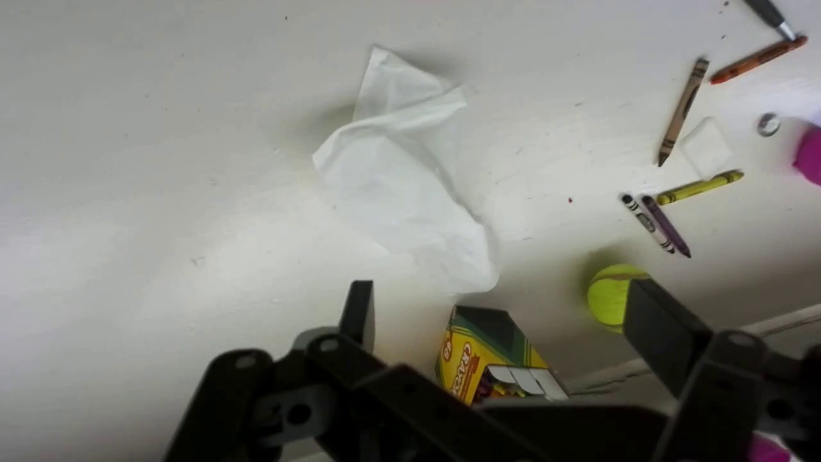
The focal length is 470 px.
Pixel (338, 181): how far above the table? It's 2.4 cm up.
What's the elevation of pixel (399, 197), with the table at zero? Its height is 4.0 cm.
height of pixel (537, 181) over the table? It's 0.0 cm up.
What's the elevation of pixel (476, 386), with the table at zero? Its height is 8.5 cm.
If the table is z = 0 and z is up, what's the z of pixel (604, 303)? Its height is 4.2 cm.
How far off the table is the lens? The camera is at 35.7 cm.
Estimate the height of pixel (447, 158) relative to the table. Its height is 3.5 cm.
